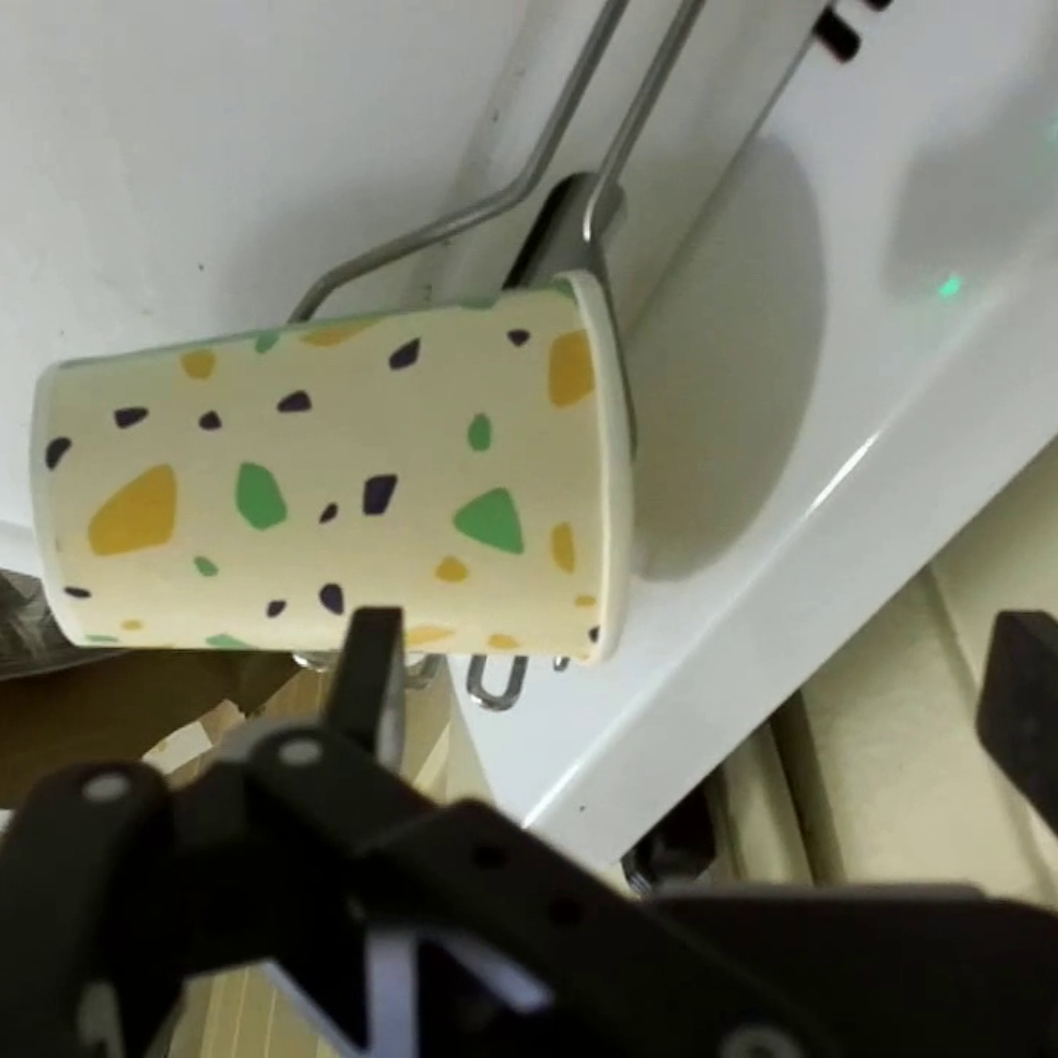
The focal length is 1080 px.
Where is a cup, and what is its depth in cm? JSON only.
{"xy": [306, 472], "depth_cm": 20.1}
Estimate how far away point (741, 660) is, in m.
0.26
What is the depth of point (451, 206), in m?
0.24
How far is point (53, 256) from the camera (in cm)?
25.0
